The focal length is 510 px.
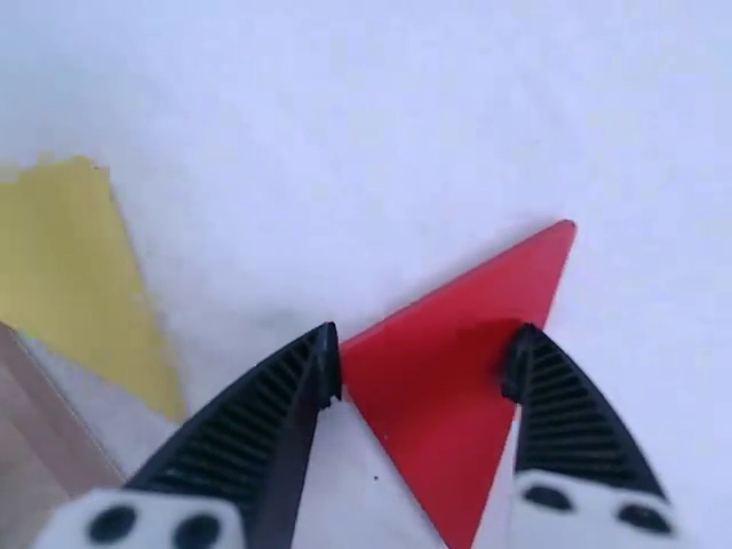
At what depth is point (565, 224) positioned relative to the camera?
0.404 ft

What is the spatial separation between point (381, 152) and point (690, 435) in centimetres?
10.9

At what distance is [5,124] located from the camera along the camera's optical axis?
133 mm

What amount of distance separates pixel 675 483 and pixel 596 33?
117 millimetres

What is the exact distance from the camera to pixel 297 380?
109 millimetres

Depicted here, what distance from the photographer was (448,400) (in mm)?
131

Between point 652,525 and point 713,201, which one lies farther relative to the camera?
point 713,201

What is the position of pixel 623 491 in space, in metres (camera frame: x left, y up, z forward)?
(-0.037, -0.033, 0.078)

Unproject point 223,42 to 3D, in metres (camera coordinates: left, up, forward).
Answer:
(0.037, 0.056, 0.125)

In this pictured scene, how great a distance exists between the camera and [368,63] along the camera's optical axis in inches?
4.85

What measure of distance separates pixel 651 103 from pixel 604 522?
9.4cm

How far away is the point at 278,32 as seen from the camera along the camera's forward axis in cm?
12.4

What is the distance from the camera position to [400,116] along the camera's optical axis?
4.93 inches

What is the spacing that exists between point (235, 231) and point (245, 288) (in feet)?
0.05

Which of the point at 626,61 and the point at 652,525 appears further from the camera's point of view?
the point at 626,61

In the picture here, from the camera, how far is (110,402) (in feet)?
0.48

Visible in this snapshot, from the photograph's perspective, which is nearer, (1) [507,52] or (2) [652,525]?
(2) [652,525]

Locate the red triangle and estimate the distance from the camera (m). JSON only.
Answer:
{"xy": [458, 379], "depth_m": 0.129}
